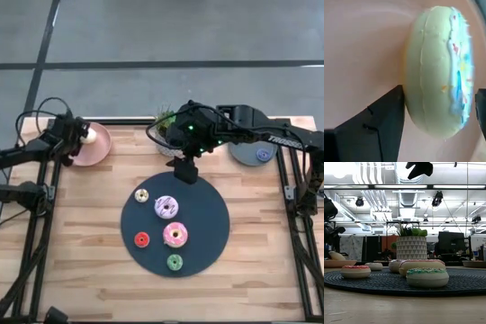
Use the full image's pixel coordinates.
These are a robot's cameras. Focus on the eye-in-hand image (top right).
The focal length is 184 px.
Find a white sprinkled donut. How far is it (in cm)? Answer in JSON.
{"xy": [438, 77], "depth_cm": 9.0}
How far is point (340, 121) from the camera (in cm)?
11.9
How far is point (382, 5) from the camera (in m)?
0.130
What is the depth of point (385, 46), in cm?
13.6
